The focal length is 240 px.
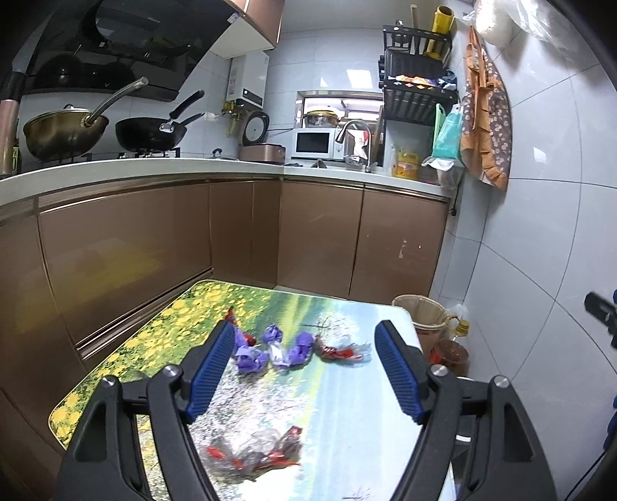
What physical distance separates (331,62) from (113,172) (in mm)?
1831

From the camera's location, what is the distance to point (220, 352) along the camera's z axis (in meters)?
0.09

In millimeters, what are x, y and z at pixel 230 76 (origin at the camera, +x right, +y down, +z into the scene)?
(-532, -1297, 1249)

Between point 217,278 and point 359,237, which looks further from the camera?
point 359,237

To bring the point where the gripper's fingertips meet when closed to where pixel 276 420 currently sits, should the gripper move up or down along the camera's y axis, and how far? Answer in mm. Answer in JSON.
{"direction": "down", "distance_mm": 186}

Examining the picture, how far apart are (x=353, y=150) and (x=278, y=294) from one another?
55.47 inches

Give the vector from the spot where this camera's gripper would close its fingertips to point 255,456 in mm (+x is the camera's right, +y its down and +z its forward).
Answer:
(-57, 188, 64)

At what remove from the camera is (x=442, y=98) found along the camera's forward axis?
839 mm

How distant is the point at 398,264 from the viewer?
1.20m

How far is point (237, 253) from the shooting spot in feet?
3.22

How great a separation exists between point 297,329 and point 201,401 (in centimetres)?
42.3

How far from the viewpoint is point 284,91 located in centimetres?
157.4

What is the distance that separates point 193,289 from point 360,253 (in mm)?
890

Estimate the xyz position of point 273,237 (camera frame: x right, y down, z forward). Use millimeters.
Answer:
(-176, -124, 1299)

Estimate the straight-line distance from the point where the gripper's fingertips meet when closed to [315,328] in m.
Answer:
0.38

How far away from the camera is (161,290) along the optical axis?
0.59m

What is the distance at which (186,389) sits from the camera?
64 mm

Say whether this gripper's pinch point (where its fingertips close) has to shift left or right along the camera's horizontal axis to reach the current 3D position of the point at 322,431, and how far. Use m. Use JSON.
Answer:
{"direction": "right", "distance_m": 0.024}

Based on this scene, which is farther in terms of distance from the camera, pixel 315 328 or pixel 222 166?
pixel 222 166

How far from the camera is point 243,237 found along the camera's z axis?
1.00 metres

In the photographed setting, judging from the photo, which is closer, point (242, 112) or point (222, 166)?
point (222, 166)

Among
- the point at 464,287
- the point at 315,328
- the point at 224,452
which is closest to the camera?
the point at 224,452

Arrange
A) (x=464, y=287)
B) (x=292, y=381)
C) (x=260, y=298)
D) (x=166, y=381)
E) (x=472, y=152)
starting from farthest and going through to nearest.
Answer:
1. (x=464, y=287)
2. (x=472, y=152)
3. (x=260, y=298)
4. (x=292, y=381)
5. (x=166, y=381)

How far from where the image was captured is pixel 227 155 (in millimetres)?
1551

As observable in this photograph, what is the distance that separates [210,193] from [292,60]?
5.349 ft

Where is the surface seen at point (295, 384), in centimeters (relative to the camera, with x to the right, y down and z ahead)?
(-1.5, 19.7, 34.0)

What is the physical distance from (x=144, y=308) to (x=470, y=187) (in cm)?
126.7
